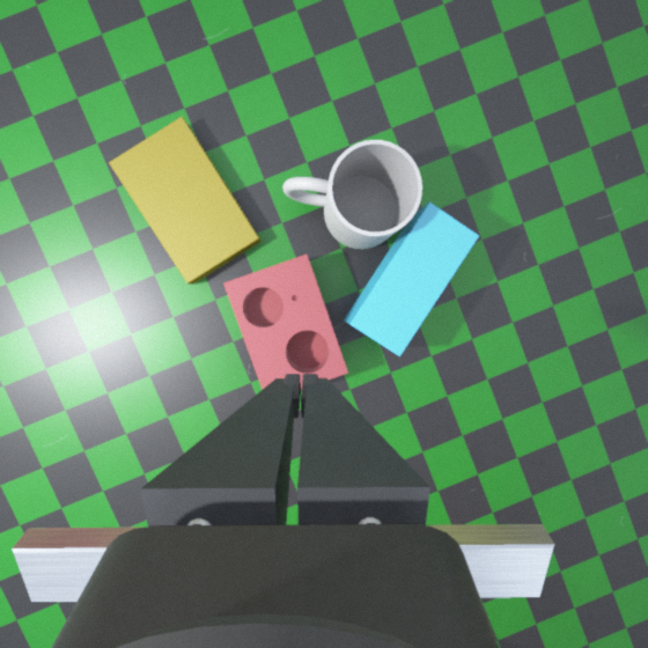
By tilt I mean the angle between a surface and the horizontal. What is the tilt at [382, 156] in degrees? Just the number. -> 90
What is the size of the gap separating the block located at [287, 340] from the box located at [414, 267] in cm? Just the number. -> 1.4
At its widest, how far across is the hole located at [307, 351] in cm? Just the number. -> 3.8
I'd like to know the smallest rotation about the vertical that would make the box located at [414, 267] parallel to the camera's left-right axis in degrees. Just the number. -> 57
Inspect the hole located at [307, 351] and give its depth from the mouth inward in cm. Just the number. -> 2.7
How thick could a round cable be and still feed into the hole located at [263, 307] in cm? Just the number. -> 3.5
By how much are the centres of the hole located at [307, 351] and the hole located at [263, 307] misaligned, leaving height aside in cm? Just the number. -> 5.4
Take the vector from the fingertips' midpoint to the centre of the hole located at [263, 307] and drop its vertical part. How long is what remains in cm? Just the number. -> 4.4
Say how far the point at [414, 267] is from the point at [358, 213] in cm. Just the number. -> 8.9
